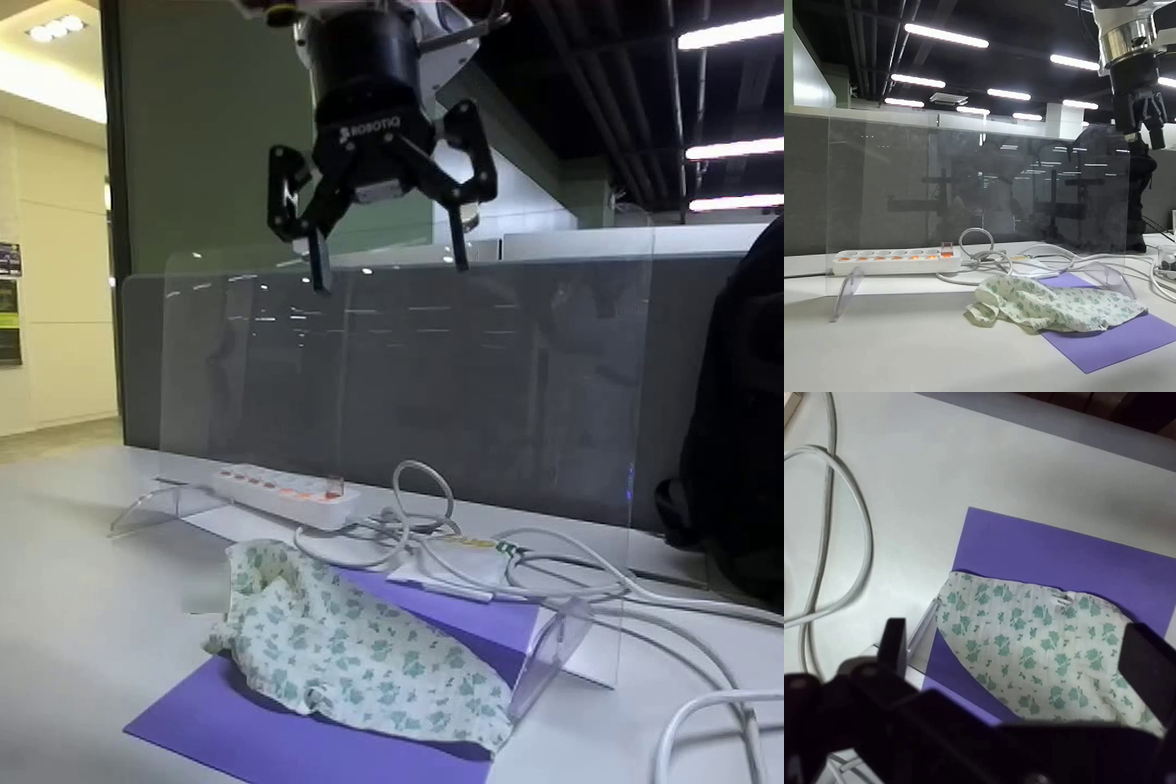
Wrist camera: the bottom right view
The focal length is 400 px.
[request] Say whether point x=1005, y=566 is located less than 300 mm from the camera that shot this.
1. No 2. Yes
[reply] 1
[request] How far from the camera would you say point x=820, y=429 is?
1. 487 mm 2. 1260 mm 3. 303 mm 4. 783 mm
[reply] 1
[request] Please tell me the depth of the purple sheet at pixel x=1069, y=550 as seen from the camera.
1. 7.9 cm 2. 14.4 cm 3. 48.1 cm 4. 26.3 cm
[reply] 3
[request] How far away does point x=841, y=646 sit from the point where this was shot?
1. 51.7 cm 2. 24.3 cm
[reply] 1
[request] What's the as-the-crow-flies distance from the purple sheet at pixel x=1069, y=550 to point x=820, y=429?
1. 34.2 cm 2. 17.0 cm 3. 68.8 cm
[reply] 1
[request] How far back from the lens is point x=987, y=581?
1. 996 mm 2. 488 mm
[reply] 2
